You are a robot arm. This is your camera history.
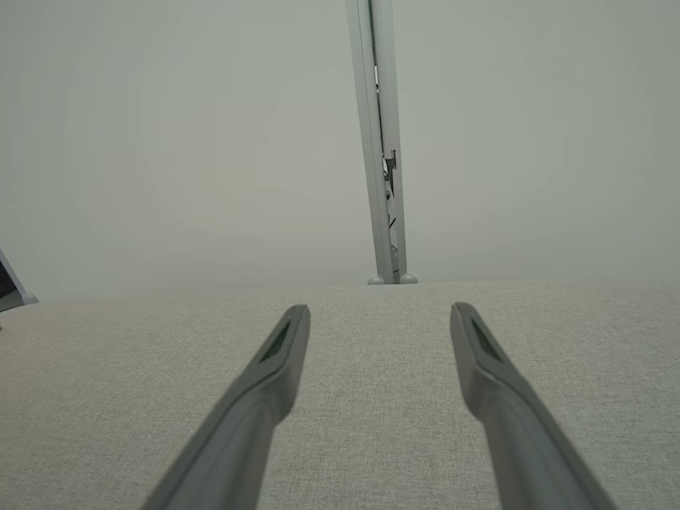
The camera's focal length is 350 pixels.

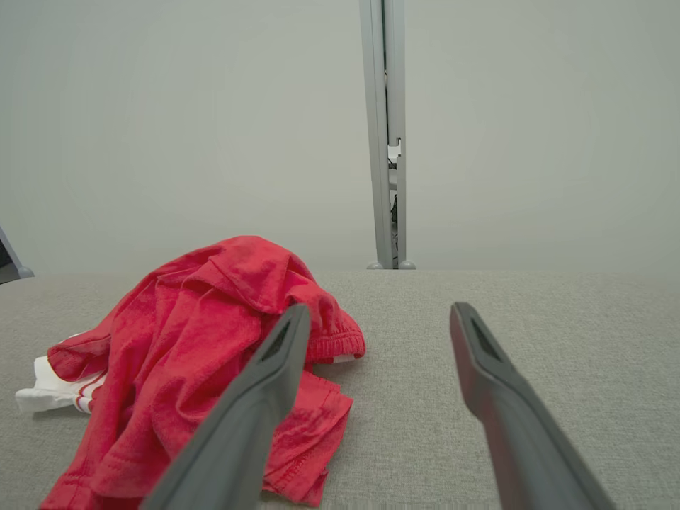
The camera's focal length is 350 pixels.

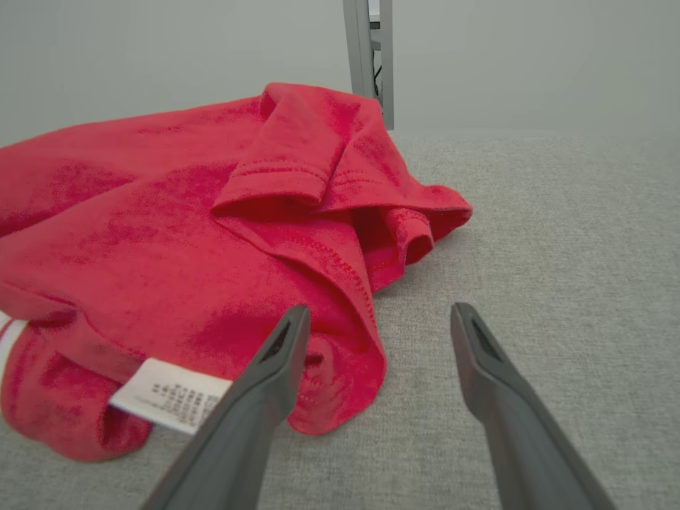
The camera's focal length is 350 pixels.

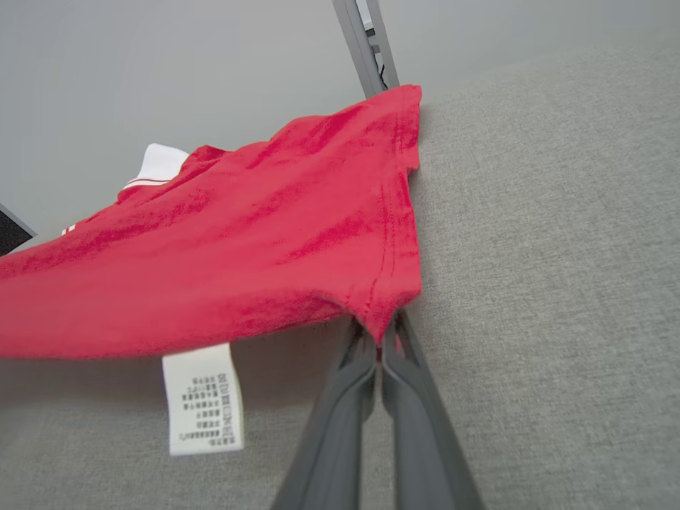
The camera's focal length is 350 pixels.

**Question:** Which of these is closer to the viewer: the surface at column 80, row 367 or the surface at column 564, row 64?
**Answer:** the surface at column 80, row 367

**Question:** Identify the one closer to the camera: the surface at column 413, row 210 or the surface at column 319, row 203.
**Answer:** the surface at column 413, row 210

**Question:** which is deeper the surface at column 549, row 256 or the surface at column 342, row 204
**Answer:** the surface at column 342, row 204

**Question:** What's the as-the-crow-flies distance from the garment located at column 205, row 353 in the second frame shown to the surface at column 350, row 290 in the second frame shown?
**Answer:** roughly 25.0cm

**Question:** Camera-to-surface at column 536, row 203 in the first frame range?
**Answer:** roughly 65.0cm

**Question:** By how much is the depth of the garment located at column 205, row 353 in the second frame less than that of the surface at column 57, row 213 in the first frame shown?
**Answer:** 67.5cm

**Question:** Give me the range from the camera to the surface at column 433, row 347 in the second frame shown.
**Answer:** roughly 30.8cm

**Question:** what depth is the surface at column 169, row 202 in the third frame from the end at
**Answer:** roughly 83.0cm

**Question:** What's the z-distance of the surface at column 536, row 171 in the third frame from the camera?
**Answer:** roughly 24.5cm

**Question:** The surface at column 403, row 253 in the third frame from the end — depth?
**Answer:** roughly 77.9cm

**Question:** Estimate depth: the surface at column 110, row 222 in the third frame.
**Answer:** roughly 13.8cm

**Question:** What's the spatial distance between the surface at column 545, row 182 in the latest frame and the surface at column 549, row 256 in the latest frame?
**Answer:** roughly 5.6cm

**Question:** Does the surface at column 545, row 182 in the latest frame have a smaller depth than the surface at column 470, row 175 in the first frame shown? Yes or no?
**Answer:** yes

